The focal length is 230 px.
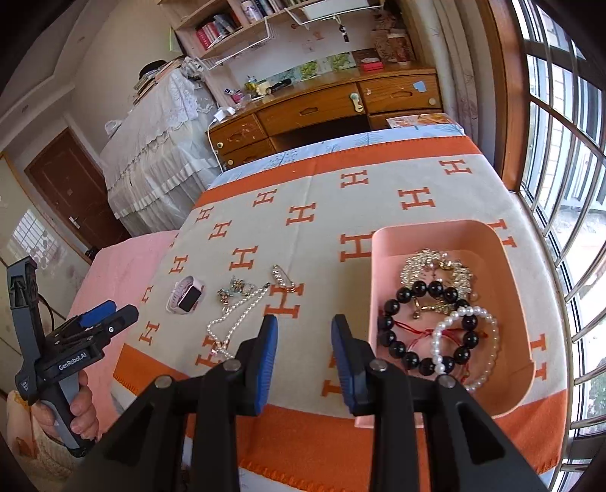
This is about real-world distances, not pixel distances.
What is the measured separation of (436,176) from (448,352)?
25.9cm

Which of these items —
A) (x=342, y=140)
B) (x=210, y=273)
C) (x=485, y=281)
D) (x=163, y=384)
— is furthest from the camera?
(x=342, y=140)

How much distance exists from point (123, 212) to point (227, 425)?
2399 millimetres

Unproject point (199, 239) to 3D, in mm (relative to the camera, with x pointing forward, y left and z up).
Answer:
(436, 211, 44)

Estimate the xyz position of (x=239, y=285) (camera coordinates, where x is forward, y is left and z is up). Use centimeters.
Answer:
(30.5, 8.8, -3.4)

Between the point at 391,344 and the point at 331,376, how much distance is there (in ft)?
0.205

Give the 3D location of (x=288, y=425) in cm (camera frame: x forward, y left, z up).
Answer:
(17.5, 1.4, -15.2)

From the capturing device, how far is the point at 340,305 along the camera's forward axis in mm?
235

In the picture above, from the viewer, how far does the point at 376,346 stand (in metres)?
0.186

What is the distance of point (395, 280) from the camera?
8.75 inches

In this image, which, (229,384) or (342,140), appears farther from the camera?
(342,140)

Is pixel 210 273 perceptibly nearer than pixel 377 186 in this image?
No

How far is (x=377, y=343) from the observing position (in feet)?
0.612

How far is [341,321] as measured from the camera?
11.0cm

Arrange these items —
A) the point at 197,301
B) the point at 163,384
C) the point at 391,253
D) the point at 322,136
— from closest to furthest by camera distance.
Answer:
the point at 163,384
the point at 391,253
the point at 197,301
the point at 322,136

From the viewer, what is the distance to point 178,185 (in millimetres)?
1291

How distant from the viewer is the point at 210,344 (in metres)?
0.267

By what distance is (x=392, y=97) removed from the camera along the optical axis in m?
0.714

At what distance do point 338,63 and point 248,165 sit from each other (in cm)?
107.9

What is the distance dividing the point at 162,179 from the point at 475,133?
1.764 metres

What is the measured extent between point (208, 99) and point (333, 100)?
32.72 inches

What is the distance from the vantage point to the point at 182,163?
3.728 feet

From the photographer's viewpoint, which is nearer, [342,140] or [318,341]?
[318,341]
